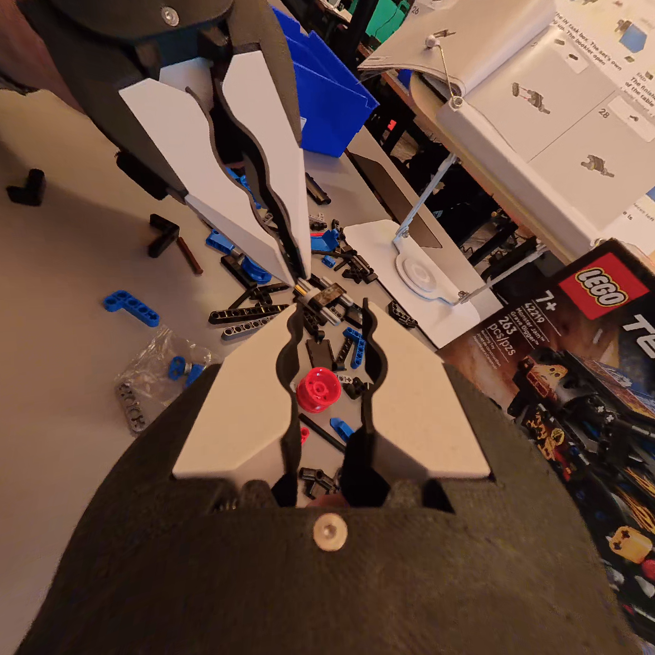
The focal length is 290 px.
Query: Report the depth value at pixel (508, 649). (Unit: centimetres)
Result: 3.7
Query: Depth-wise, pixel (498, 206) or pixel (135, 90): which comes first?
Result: pixel (135, 90)
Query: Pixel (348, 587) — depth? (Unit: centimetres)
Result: 4.2
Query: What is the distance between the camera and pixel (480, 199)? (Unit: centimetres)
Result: 180.6
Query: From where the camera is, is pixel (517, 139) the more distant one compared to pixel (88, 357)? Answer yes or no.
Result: Yes
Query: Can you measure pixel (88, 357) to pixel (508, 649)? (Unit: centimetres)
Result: 21.5
